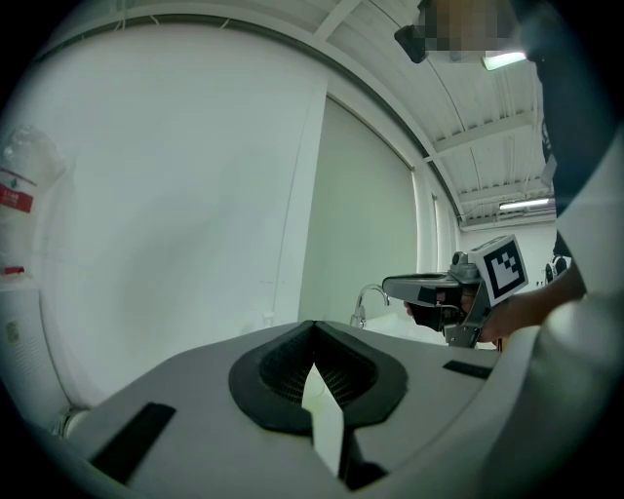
Operator: In terms of distance to the camera, which is greater: the faucet @ (358,319) or the spot at pixel (290,266)?
Robot: the faucet @ (358,319)
Operator: In terms of distance to the camera, which is greater: the spot at pixel (439,211) or the spot at pixel (233,249)?
Robot: the spot at pixel (439,211)
Operator: In terms of distance to the camera, which is greater: the spot at pixel (287,186) or the spot at pixel (365,148)?
Robot: the spot at pixel (365,148)
Operator: In terms of distance to the camera, which is greater: the spot at pixel (397,234) or the spot at pixel (229,332)?
Robot: the spot at pixel (397,234)
Operator: How far off is the faucet @ (358,319) from the spot at pixel (439,211) in m?
Robot: around 2.752m
Operator: Next, the distance between the spot at pixel (233,249) and the spot at pixel (229,332). Give it in m.
Robot: around 0.267m
Operator: Straight-line distance, the spot at pixel (290,266) to the spot at pixel (287,186) in m?
Robot: around 0.300m
